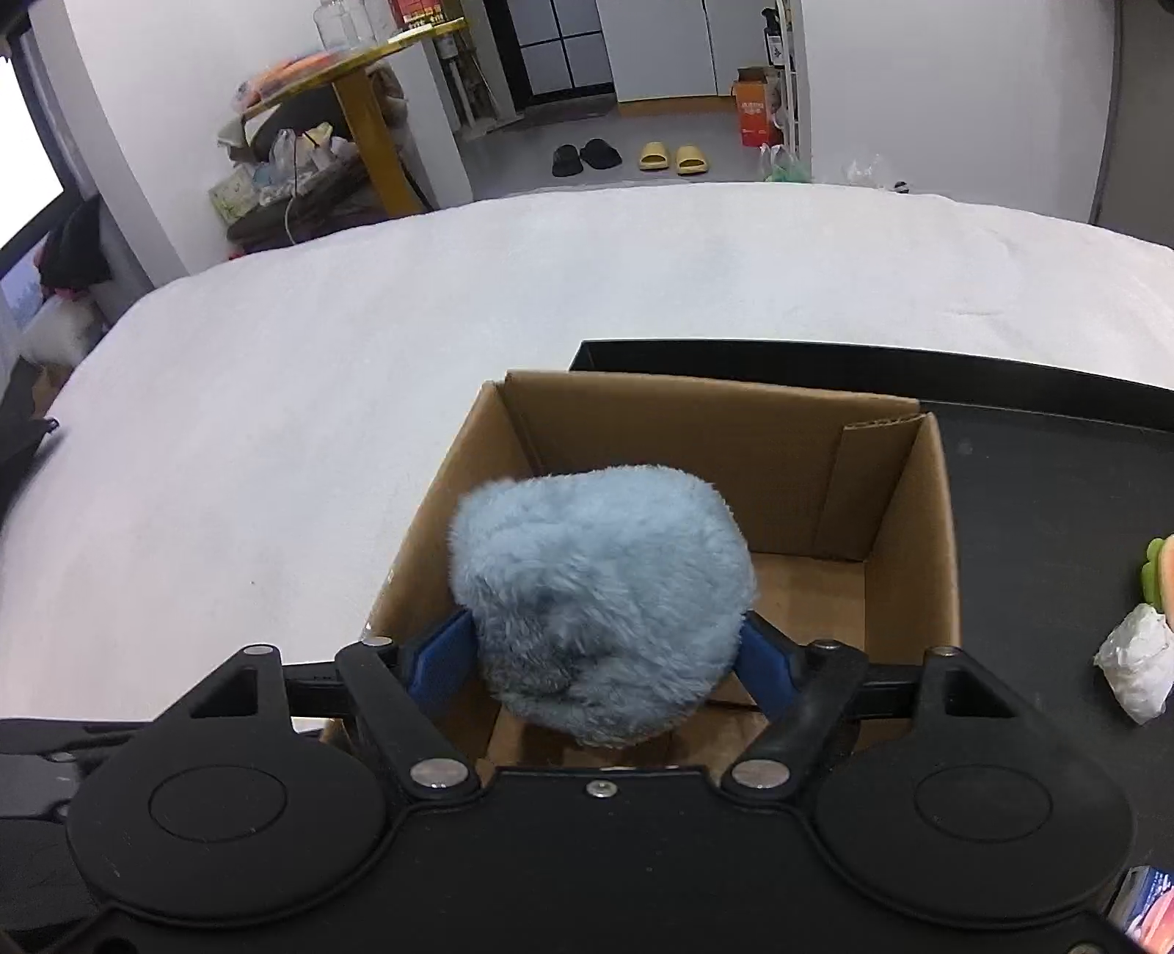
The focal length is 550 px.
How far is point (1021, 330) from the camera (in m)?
0.30
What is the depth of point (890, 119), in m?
1.01
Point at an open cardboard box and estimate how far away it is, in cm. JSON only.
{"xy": [910, 514], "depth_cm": 15.7}
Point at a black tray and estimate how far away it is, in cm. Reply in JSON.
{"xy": [1042, 499], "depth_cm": 21.5}
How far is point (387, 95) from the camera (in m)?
1.12
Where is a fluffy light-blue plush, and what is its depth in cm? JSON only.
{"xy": [598, 587], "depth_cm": 11.4}
